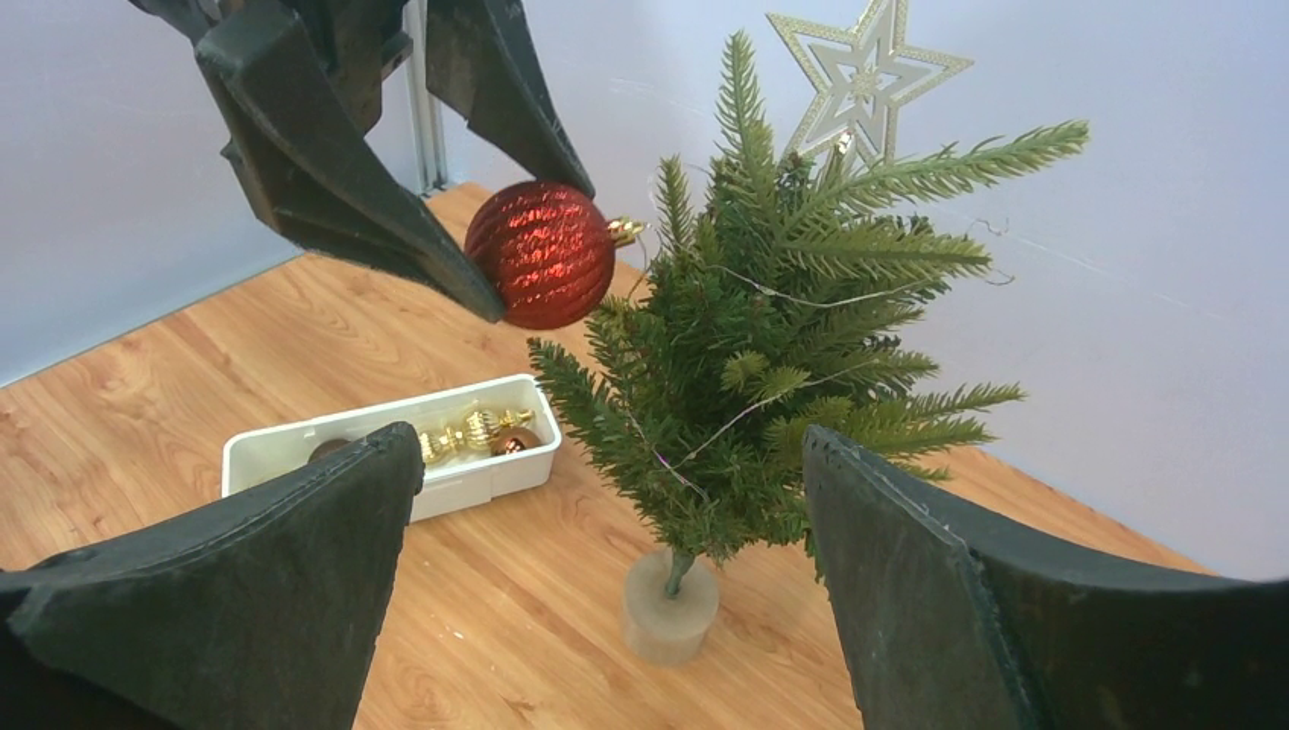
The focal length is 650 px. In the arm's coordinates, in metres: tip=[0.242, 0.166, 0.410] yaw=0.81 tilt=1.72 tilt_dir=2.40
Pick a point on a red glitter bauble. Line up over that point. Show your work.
Red glitter bauble: pixel (538, 239)
Going straight down, the gripper lands: below the image
Error right in the image ≈ -0.030 m
Error up in the image ≈ 0.101 m
Image right, in the arm's axes = (cos(yaw), sin(yaw)) = (cos(0.81), sin(0.81)) = (0.689, 0.724)
Image up, in the arm's axes = (-sin(yaw), cos(yaw)) = (-0.724, 0.689)
Move = error right × image right + error up × image up = -0.030 × (0.689, 0.724) + 0.101 × (-0.724, 0.689) = (-0.094, 0.048) m
New position = tip + move = (0.242, 0.166) + (-0.094, 0.048) = (0.148, 0.214) m
Length of the move = √((-0.094)² + 0.048²) = 0.106 m
Lined up before moving (within 0.02 m)? 0.106 ≥ 0.02, so no
